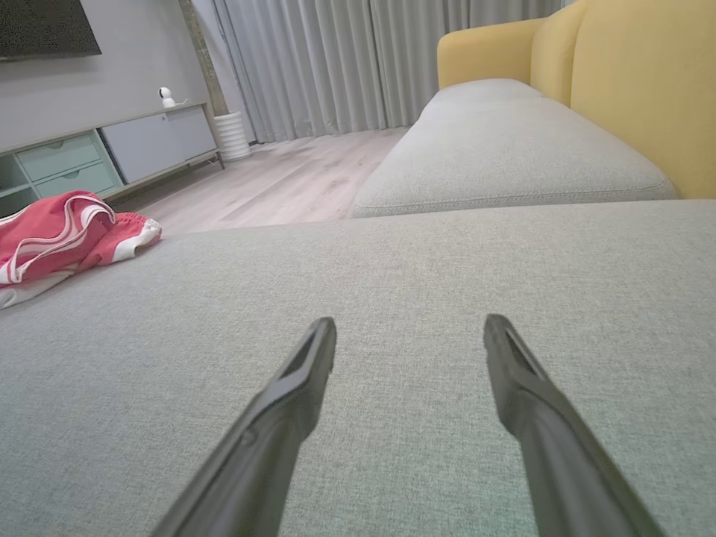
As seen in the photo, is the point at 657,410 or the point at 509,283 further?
the point at 509,283

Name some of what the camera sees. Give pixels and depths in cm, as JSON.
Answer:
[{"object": "garment", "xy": [39, 245], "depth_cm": 45.5}, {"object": "low cabinet", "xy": [75, 156], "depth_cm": 209.1}]

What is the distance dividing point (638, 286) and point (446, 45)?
2.755m

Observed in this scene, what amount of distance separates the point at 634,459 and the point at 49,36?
3094 millimetres

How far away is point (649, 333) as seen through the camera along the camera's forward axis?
193mm

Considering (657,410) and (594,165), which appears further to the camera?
(594,165)

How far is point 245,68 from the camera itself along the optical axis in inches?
152.38

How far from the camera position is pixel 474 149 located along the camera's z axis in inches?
28.11

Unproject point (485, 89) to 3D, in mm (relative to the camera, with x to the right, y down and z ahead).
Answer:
(622, -874, 1790)

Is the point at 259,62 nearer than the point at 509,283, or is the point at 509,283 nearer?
the point at 509,283

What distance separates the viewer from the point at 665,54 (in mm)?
599

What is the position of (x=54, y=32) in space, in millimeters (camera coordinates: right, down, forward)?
(-1695, -1319, 2265)

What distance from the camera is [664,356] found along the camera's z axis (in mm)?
178

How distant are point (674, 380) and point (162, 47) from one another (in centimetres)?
373.1

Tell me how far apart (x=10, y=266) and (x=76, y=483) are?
1.086ft

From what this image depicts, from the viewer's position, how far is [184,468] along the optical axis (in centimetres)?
19.4

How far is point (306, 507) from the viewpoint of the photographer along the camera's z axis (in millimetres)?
162

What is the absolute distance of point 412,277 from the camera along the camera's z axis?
294 millimetres
